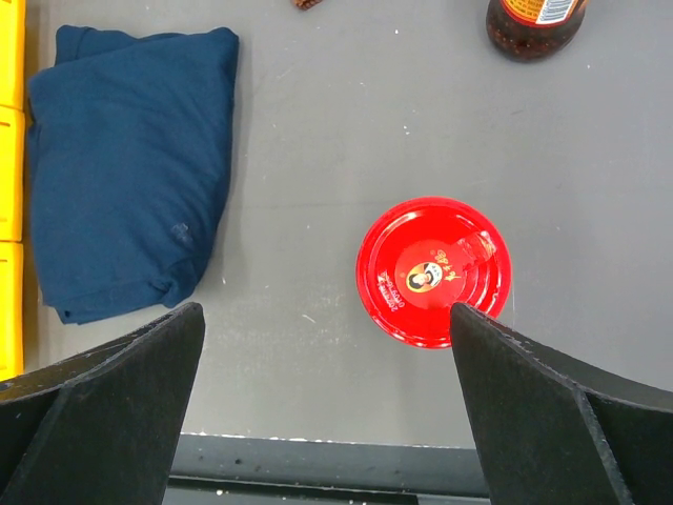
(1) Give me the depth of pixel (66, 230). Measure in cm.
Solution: about 32.3 centimeters
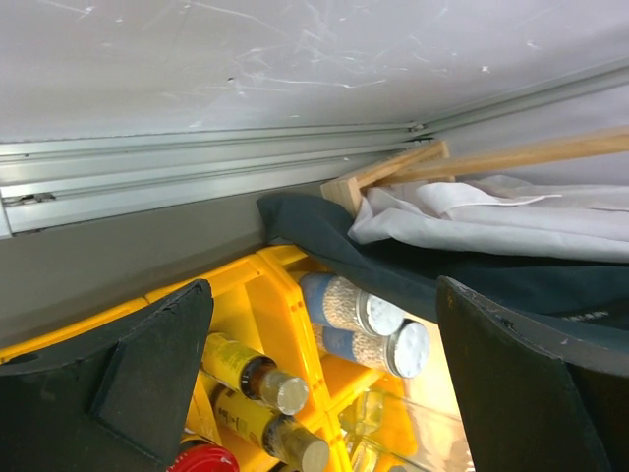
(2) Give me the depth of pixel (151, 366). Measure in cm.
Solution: about 9.9 centimeters
